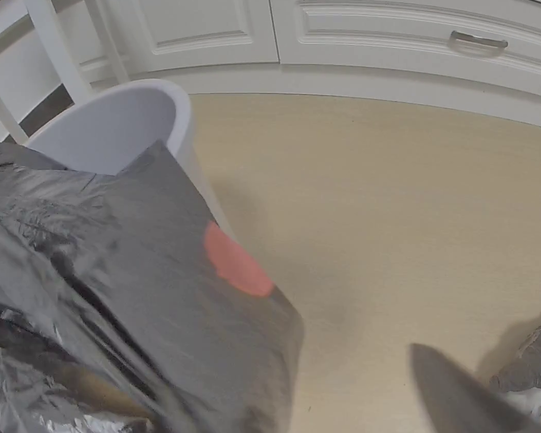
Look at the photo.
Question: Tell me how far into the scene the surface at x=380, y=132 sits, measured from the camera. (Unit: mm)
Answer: Around 459 millimeters.

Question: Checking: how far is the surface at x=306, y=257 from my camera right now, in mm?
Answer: Around 344 millimeters.

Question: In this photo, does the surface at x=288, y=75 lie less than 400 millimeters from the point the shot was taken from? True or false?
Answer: False.

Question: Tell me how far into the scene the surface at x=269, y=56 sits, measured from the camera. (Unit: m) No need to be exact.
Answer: Around 0.54 meters.

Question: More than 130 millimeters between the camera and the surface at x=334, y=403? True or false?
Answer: True.

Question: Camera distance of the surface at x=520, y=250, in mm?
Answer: Around 258 millimeters.

